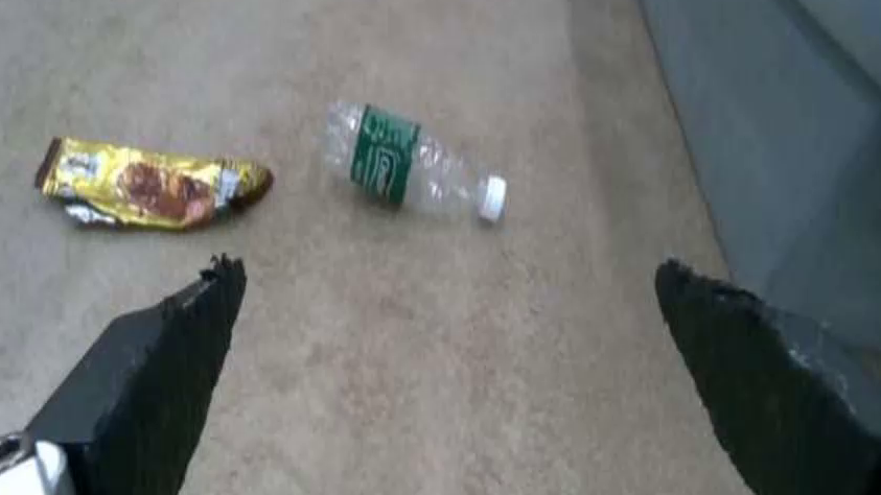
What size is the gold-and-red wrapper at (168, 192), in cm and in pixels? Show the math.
Actual size ≈ 19.0 cm
Opposite edges: (36, 175), (251, 203)
Size in pixels = √((251 − 36)² + (203 − 175)²) = 217 px
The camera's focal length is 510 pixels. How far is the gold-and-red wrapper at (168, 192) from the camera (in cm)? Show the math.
Distance = focal length × actual size ÷ size in pixels = 510 × 19.0 ÷ 217 = 44.7 cm
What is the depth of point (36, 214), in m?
0.46
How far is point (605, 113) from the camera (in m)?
0.65
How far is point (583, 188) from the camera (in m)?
0.55
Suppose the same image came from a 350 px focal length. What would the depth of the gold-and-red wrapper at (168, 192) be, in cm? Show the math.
Distance = focal length × actual size ÷ size in pixels = 350 × 19.0 ÷ 217 = 30.6 cm
